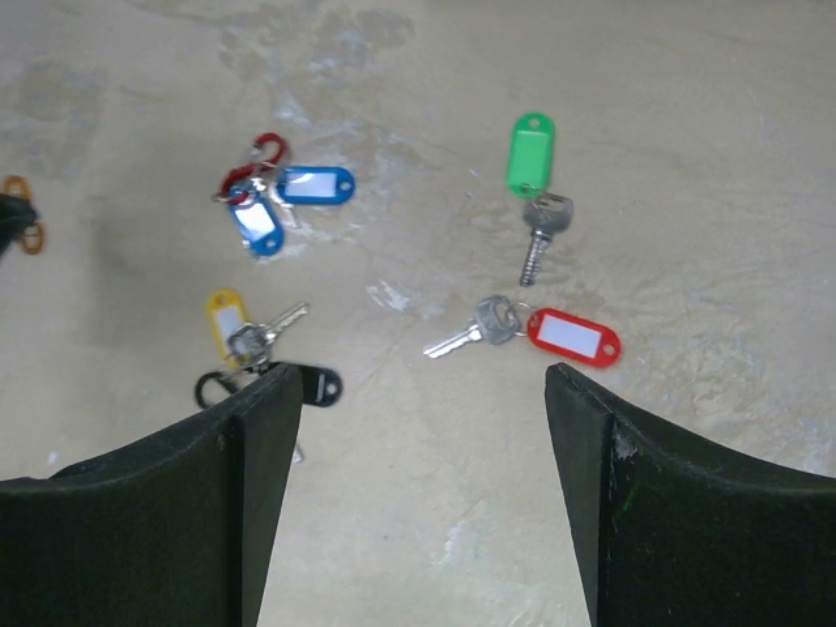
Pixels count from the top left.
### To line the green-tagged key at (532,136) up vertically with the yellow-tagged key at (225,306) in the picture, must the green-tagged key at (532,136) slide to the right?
no

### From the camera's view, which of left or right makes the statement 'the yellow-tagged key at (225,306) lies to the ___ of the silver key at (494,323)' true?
left

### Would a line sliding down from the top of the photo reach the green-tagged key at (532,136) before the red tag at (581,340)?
yes

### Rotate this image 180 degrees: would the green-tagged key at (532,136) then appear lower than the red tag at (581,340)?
yes

